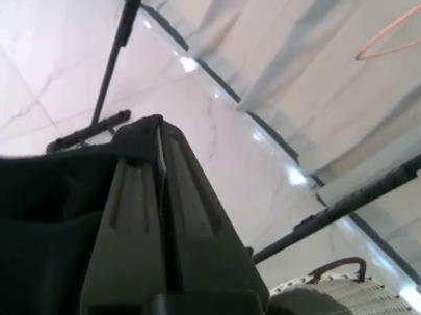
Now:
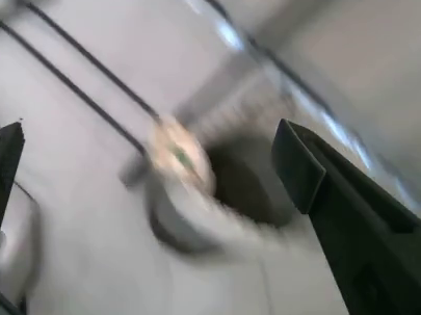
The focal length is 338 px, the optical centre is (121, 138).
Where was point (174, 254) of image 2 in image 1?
out of view
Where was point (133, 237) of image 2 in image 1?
out of view
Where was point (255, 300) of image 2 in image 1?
out of view
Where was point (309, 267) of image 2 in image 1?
out of view
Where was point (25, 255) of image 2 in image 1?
out of view
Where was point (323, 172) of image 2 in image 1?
on the gripper
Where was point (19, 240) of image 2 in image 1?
out of view
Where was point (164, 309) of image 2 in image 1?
out of view
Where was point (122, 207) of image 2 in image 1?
out of view
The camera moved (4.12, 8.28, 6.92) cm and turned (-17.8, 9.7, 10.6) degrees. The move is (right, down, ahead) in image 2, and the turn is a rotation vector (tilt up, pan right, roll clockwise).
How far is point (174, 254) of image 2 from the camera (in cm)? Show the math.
Match in image 1: out of view, so can't triangulate
Estimated depth: about 105.1 cm
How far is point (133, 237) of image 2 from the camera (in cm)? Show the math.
Match in image 1: out of view, so can't triangulate
Estimated depth: about 103.3 cm
